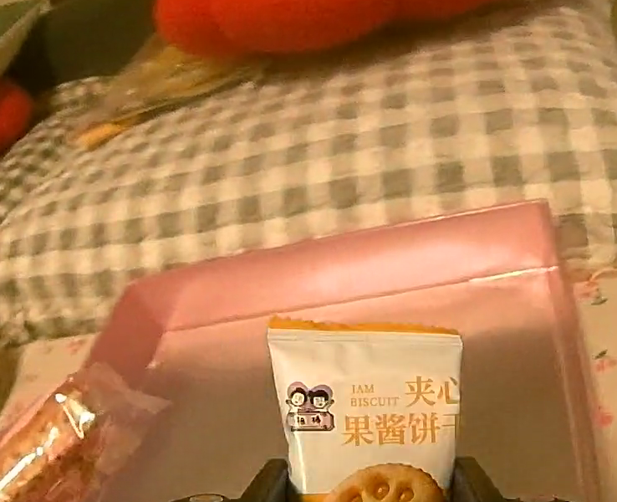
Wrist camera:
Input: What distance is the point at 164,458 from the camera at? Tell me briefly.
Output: Roughly 12.3 inches from the viewpoint.
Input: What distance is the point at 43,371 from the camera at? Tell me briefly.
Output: Roughly 16.8 inches from the viewpoint.
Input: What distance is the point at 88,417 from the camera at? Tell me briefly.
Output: Roughly 8.0 inches from the viewpoint.
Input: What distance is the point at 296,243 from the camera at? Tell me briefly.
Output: Roughly 13.7 inches from the viewpoint.
